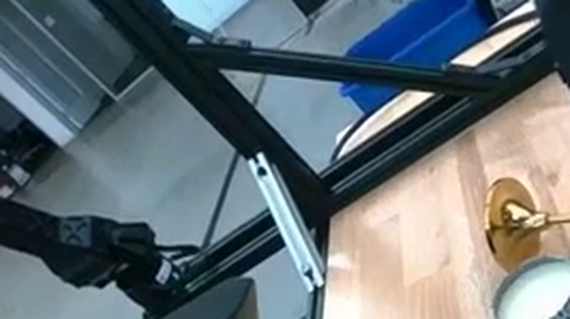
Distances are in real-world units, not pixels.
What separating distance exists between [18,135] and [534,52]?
4.931 meters

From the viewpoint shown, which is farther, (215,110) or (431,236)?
(215,110)

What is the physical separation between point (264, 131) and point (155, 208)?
348.5 cm

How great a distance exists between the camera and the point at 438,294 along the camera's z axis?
52.5 cm

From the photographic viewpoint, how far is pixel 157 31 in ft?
2.191

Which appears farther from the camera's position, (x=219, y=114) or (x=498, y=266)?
(x=219, y=114)

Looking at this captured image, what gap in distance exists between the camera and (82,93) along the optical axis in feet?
16.788

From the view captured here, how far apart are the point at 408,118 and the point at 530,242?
294 millimetres

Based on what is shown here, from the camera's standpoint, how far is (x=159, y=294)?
2.739 ft

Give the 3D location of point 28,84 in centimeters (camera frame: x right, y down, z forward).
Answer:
(-176.8, -51.7, 503.5)

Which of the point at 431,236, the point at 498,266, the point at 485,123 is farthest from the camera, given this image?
the point at 485,123

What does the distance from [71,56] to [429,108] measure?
4.667 metres

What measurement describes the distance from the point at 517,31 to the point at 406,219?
26.5 cm

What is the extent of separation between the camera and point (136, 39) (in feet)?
2.192

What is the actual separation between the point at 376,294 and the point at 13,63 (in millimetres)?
4868

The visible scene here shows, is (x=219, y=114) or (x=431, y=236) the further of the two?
(x=219, y=114)

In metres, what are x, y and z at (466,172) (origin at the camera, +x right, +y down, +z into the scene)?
(0.168, 0.012, 0.627)

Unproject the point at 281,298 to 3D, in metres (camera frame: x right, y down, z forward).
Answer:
(-0.002, 0.141, 0.698)

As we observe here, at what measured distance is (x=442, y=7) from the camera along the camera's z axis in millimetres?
2402

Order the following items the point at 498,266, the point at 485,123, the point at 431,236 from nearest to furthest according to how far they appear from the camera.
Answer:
the point at 498,266, the point at 431,236, the point at 485,123

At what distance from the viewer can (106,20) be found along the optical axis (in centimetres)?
66.3

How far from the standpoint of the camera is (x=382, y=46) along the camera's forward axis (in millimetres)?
2548

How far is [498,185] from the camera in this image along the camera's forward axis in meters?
0.463
